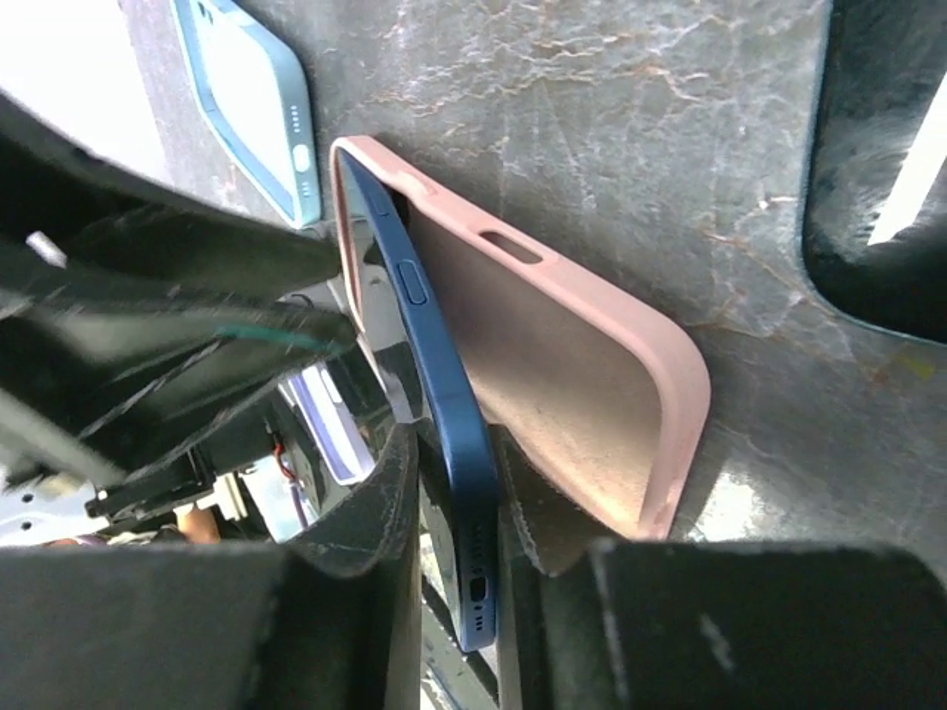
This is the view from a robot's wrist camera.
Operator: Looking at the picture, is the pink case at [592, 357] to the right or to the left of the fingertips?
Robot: right
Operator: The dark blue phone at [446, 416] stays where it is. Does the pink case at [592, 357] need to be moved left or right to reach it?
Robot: left
